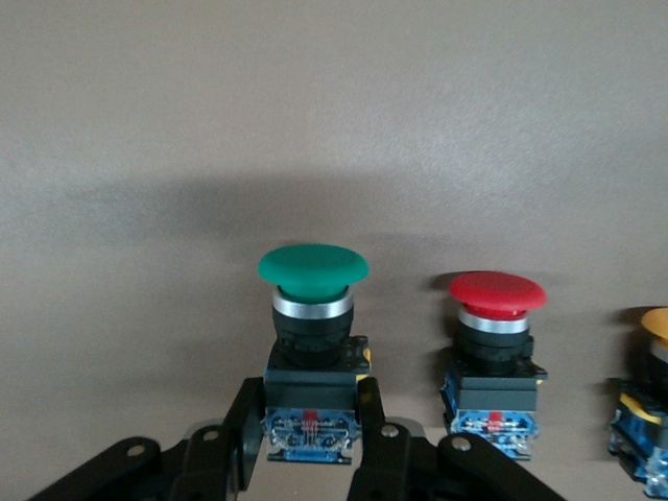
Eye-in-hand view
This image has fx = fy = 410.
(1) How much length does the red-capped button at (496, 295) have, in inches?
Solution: 1.5 inches
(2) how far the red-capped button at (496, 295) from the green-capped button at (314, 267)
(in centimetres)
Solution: 7.4 centimetres
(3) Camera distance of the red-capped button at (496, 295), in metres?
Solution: 0.160 metres
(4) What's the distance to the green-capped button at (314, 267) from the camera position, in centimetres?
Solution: 14.5 centimetres
